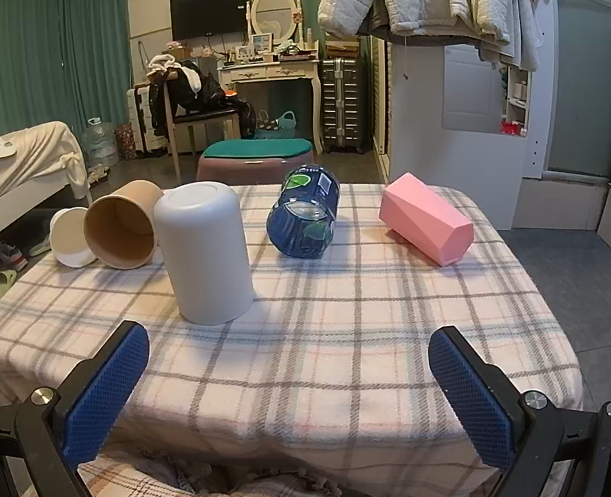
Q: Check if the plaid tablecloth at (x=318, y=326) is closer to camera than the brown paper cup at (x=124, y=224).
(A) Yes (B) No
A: (A)
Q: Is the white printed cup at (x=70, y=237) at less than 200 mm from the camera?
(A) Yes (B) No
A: (B)
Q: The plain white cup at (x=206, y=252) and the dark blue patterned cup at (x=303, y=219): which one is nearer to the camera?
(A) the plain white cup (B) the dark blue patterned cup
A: (A)
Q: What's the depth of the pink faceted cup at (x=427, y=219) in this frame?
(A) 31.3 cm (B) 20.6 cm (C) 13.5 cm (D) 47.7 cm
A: (A)
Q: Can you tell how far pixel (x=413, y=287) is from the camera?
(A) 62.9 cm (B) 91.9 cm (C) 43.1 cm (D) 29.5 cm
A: (D)
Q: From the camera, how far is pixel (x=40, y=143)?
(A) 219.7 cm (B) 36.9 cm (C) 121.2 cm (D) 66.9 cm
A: (C)
